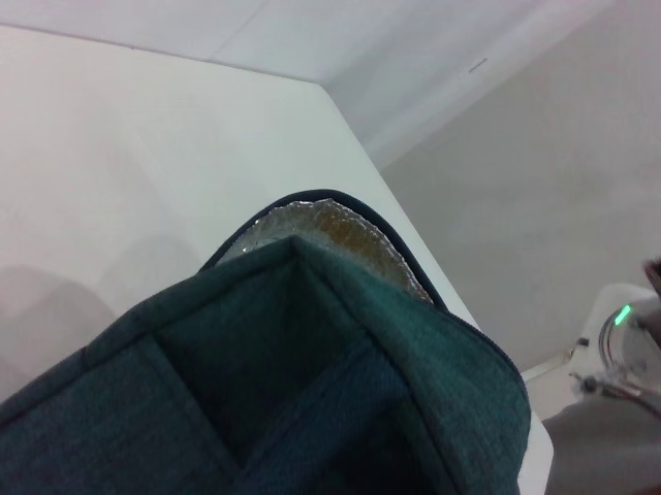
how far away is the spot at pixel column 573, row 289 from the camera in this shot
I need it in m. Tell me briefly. 1.58 meters from the camera.
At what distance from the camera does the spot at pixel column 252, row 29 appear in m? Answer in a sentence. Its depth is about 0.62 meters.
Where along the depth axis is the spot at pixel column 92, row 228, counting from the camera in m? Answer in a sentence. I'd say 0.40 meters.
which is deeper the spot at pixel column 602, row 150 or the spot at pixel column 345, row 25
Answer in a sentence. The spot at pixel column 602, row 150 is deeper.
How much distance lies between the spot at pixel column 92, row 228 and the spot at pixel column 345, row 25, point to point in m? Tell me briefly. Roughly 0.44 meters.
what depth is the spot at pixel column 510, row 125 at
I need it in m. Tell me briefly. 1.51 meters.
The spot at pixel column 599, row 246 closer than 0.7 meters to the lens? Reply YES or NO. NO
